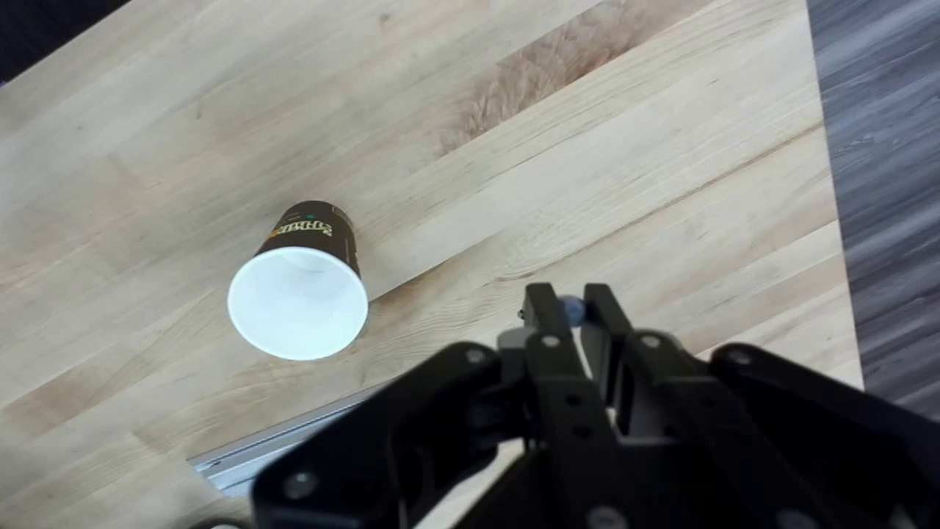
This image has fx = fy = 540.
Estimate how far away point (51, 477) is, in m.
0.54
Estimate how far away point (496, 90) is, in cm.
41.1
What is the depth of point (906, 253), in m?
1.73
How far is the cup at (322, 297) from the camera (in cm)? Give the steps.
Physical span ≈ 8.6 cm
Edge pixels: (259, 247), (361, 329)
Apparent span = √((361 - 259)² + (329 - 247)²) = 131 px
Distance = focal length · physical span / apparent span = 540 · 8.6 / 131 = 35.5 cm
